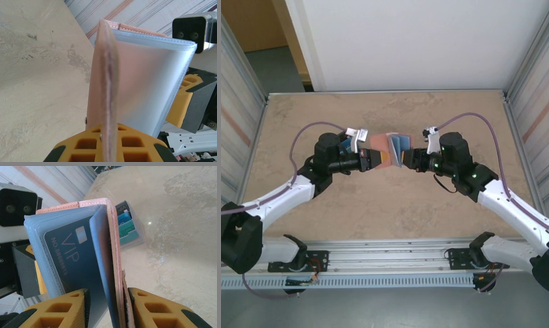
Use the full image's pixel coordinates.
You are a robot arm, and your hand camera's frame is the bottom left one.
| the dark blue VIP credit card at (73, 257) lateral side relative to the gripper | left |
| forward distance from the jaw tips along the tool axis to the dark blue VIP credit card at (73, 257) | 0.9 cm |
